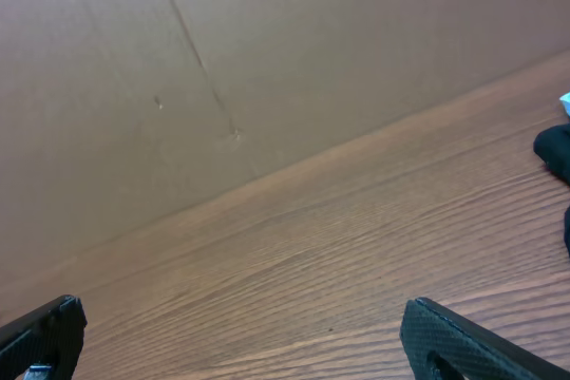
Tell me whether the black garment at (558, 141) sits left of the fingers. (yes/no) No
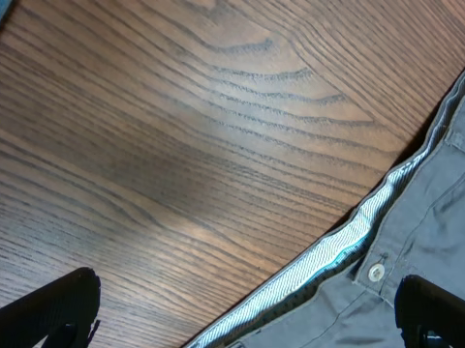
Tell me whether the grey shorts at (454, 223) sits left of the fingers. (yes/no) No
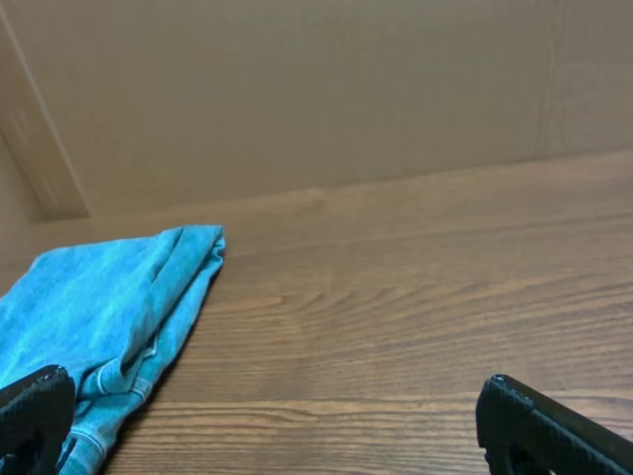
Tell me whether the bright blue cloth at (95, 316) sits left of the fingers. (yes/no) Yes
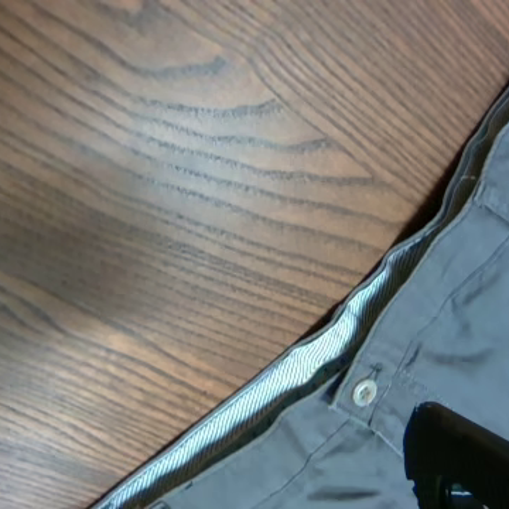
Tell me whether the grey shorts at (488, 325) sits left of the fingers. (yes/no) No
